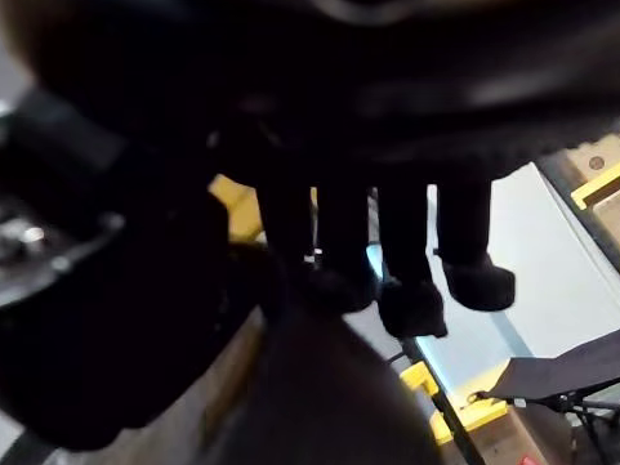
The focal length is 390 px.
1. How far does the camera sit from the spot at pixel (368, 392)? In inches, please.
3.4 inches
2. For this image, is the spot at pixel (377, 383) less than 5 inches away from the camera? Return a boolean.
True
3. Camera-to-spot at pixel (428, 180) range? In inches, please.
3.1 inches
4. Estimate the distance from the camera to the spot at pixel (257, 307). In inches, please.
3.1 inches
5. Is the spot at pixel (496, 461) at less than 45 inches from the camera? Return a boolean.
False
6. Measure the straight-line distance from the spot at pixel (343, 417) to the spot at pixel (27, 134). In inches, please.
2.9 inches
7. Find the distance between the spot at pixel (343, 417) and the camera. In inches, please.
3.2 inches
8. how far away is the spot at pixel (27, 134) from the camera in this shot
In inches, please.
2.2 inches
